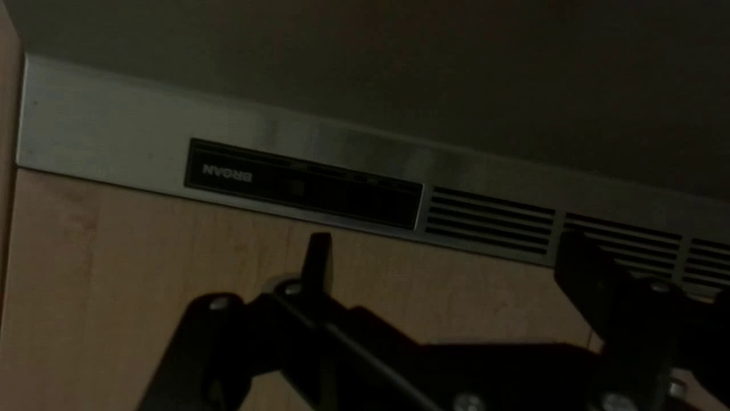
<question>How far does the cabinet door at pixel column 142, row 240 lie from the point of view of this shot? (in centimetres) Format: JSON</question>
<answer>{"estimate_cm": 25.7}</answer>
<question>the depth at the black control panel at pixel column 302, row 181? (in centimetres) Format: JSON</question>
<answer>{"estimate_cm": 25.4}</answer>
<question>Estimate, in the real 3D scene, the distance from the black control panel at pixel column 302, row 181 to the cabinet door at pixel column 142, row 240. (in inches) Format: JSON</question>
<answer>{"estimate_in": 4.1}</answer>
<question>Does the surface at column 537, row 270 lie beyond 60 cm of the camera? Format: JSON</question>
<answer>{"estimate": false}</answer>
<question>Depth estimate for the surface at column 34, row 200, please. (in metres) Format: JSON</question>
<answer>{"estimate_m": 0.250}</answer>
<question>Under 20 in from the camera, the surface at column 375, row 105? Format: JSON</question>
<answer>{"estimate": true}</answer>
